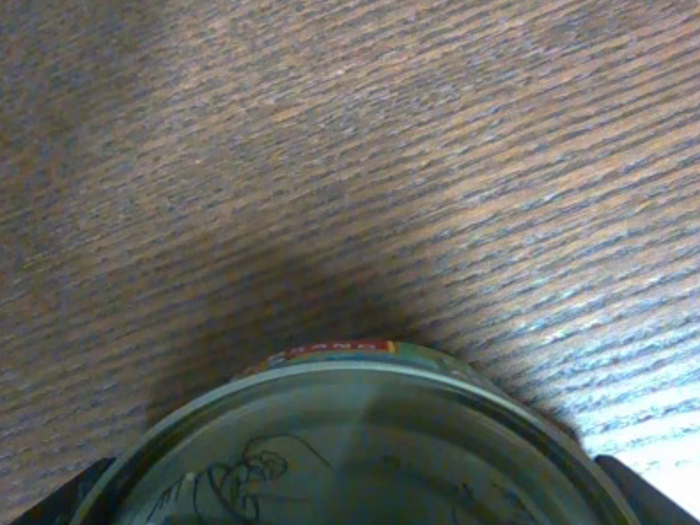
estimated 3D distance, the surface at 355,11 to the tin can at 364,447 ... 0.076 m
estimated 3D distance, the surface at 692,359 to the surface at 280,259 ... 0.075 m
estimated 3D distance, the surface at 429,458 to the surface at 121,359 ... 0.062 m
